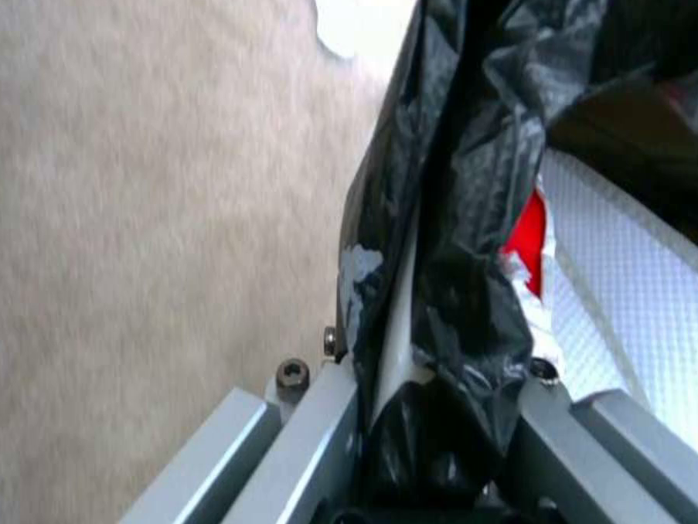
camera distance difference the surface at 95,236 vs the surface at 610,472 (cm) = 28.6
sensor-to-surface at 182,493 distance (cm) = 7.2
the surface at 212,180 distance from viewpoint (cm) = 44.6
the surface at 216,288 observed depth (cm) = 41.9
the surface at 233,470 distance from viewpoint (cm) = 8.0
